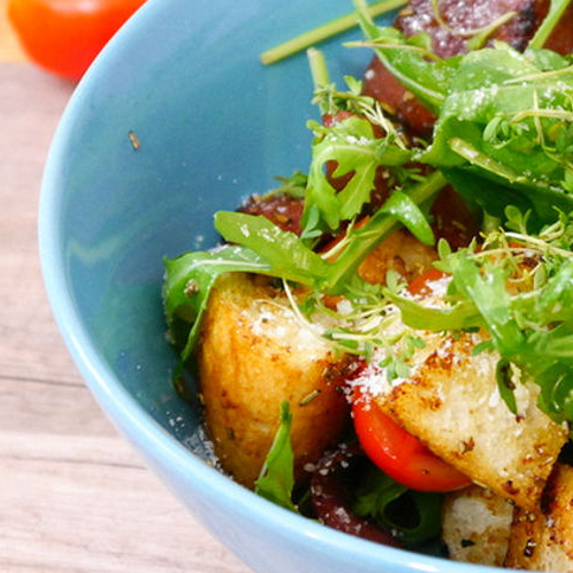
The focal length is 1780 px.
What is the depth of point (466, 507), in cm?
26.2
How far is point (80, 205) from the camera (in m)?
0.262
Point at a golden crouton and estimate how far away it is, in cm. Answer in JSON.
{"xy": [278, 364], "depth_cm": 25.7}
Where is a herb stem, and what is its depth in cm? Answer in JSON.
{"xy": [331, 29], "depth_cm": 30.9}
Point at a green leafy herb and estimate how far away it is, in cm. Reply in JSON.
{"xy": [279, 465], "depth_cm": 24.9}
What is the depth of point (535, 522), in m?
0.250
